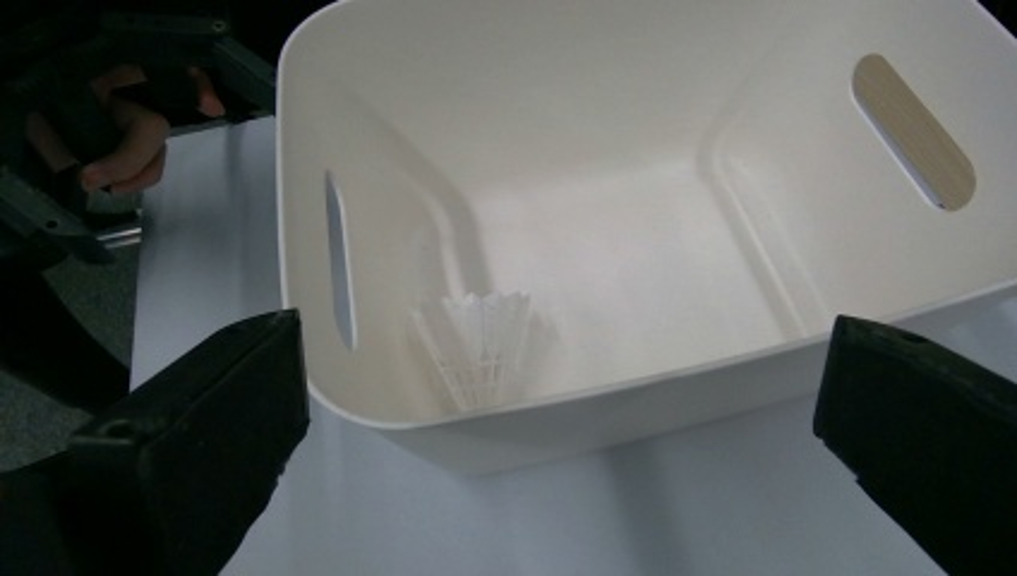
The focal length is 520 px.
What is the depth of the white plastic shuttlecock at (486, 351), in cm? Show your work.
True span ~ 5.0 cm
Edge pixels: (428, 351), (519, 351)
Span in pixels = 519 - 428 = 91 px
Depth = focal length * true span / span in pixels = 520 * 5.0 / 91 = 28.6 cm
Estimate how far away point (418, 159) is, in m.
0.297
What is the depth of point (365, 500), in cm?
26.7
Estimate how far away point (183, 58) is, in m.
0.233
